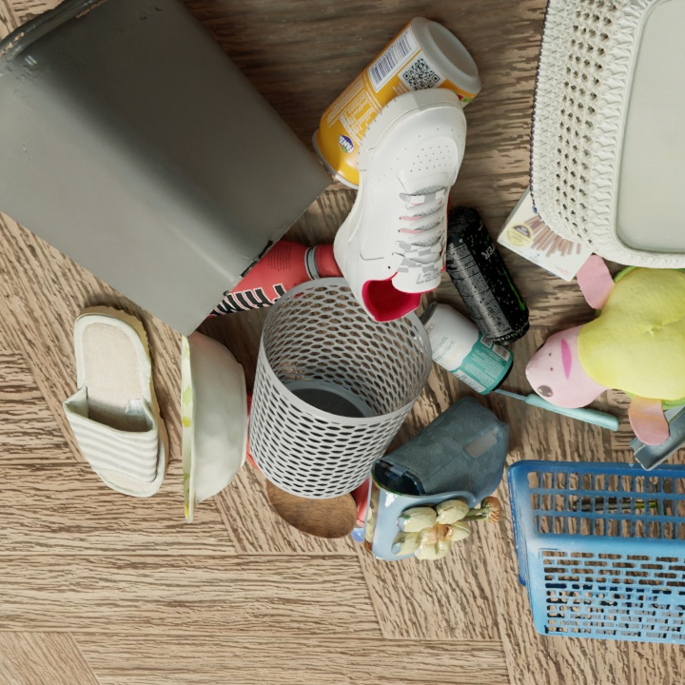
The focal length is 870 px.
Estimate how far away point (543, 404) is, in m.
0.927
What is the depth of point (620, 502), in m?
0.984
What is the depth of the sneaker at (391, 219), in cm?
73.7
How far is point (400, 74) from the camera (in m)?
0.701
